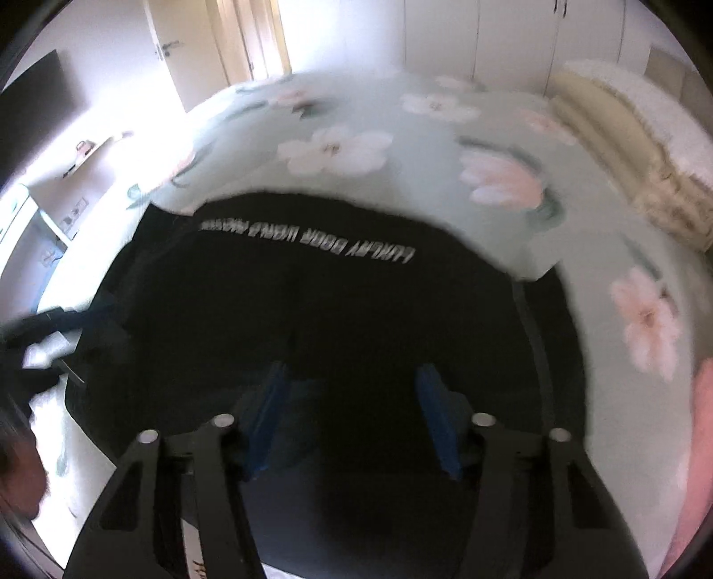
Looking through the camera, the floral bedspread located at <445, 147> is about 37.5 centimeters away.
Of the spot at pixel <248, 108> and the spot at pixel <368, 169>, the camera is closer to the spot at pixel <368, 169>.
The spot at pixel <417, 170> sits 34.3 centimeters from the camera.
